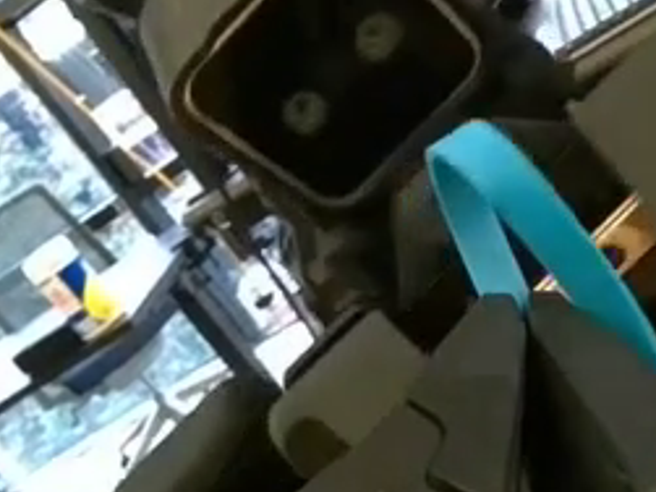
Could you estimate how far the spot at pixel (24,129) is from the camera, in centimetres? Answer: Around 342cm.
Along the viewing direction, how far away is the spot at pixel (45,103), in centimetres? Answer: Around 336cm.
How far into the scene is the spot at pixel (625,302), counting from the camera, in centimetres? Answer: Around 9cm.
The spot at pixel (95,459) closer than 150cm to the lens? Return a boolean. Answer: False
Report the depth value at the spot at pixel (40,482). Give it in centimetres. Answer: Around 355cm.
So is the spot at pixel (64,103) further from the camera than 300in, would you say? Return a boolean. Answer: False
